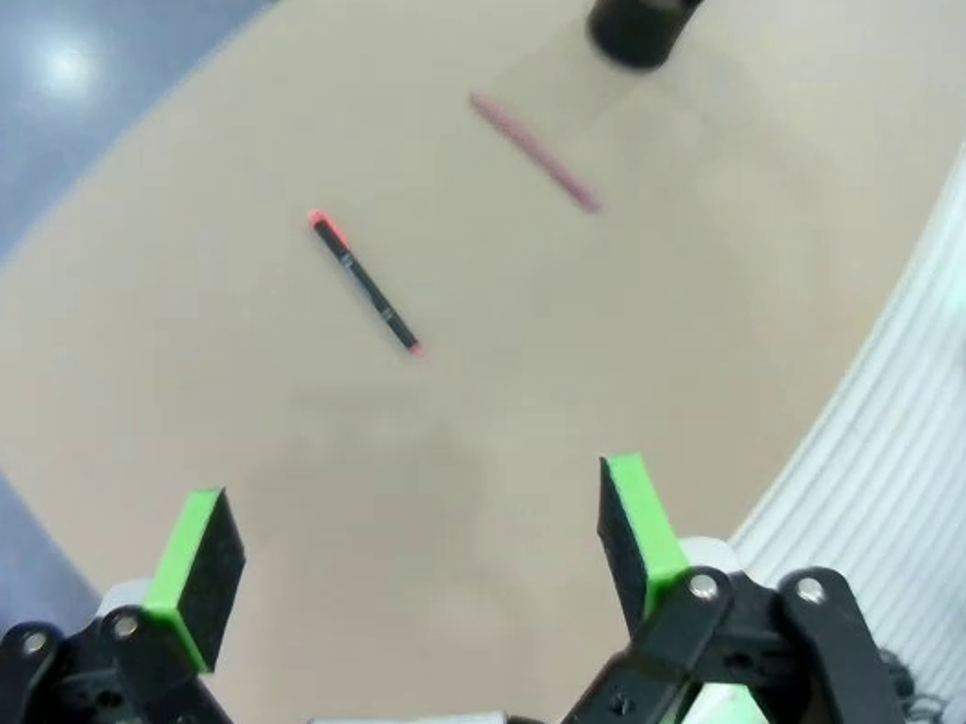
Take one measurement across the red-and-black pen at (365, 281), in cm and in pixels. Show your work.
Actual size ≈ 13.8 cm
Edge pixels: (312, 211), (419, 353)
Size in pixels = √((419 − 312)² + (353 − 211)²) = 178 px
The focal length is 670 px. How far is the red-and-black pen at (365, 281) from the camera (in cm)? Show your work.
Distance from the camera = focal length × actual size / size in pixels = 670 × 13.8 / 178 = 51.9 cm
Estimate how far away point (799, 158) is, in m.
0.531
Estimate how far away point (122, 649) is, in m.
0.086
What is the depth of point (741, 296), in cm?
50.7
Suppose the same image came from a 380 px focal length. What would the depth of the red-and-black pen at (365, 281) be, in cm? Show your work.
Distance from the camera = focal length × actual size / size in pixels = 380 × 13.8 / 178 = 29.5 cm
